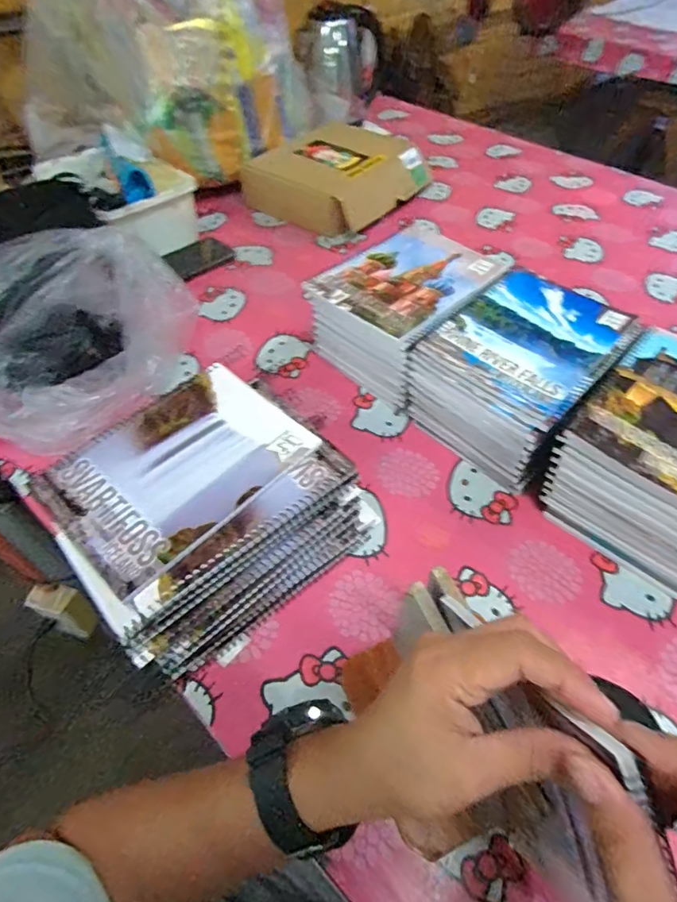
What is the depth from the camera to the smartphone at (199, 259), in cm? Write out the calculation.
Opposite edges: (173, 270), (228, 246)
Physical size parallel to the image plane ~ 9.6 cm
Apparent size = sqrt((228 - 173)**2 + (270 - 246)**2) = 60 px
Focal length ~ 500 px
Depth = focal length * physical size / apparent size = 500 * 9.6 / 60 = 80.0 cm
